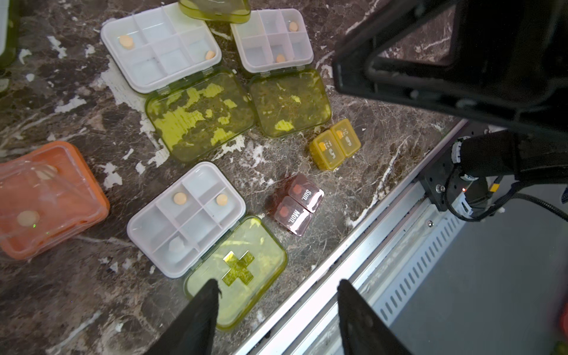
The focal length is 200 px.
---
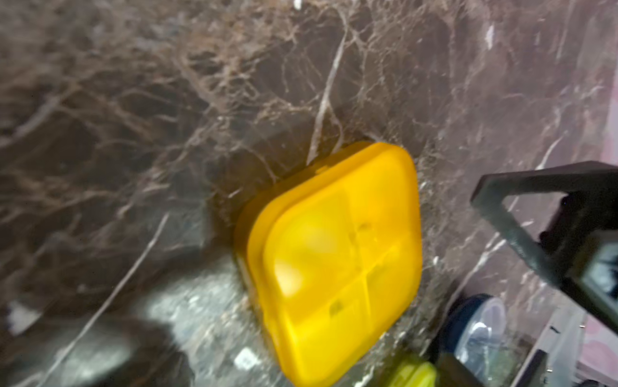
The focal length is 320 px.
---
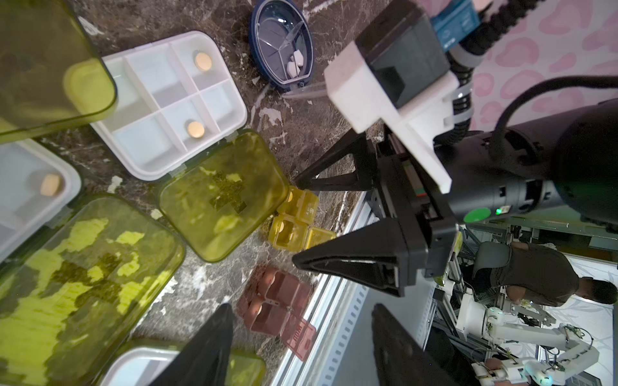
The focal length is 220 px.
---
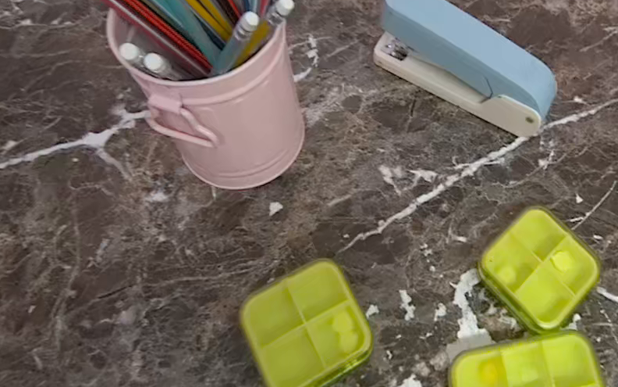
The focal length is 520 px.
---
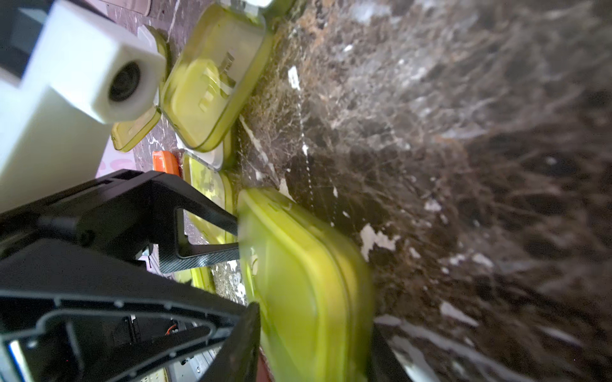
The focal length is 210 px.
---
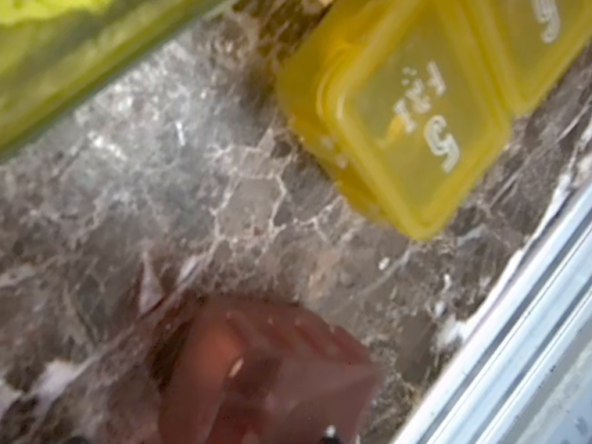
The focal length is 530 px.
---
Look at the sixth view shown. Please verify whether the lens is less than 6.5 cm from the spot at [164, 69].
no
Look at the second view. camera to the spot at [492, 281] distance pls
25.7 cm
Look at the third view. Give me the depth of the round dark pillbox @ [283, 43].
21.4 cm
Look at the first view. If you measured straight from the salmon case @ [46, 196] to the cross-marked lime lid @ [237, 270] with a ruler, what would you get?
17.0 cm
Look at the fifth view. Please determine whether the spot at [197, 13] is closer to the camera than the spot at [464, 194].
no
